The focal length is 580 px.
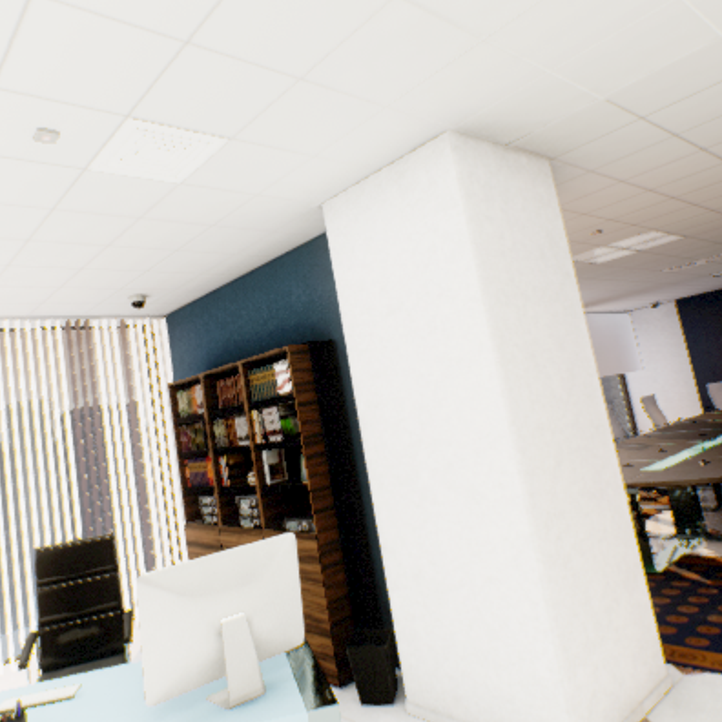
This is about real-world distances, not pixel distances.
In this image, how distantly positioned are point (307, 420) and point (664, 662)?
2496 millimetres

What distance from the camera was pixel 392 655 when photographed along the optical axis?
12.0 feet

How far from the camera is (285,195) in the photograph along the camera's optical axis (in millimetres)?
3382

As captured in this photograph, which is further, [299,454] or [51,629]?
[299,454]

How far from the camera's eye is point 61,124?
2.17 m

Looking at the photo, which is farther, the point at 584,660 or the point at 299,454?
the point at 299,454

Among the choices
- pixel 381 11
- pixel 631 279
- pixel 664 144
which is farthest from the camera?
pixel 631 279

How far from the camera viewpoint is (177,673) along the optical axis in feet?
6.52

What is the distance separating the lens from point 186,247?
12.9ft

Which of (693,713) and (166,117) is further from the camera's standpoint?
(693,713)

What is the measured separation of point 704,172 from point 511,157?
6.72 ft

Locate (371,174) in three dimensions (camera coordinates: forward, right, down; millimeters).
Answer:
(3323, 36, -1070)

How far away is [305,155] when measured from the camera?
115 inches

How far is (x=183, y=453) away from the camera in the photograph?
5.08 m

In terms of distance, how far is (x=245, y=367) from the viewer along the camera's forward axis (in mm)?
4344

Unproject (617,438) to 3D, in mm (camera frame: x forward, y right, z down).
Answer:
(9377, 3730, 1133)

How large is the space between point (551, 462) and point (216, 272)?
2982mm

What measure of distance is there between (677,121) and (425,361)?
6.49ft

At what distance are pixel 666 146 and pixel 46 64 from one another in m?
3.59

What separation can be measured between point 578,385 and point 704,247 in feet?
18.0

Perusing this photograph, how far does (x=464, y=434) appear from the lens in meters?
3.04

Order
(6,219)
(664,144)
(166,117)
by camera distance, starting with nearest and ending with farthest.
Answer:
(166,117) < (6,219) < (664,144)

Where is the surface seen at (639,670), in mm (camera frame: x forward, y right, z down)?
(3249, 1375, 1562)
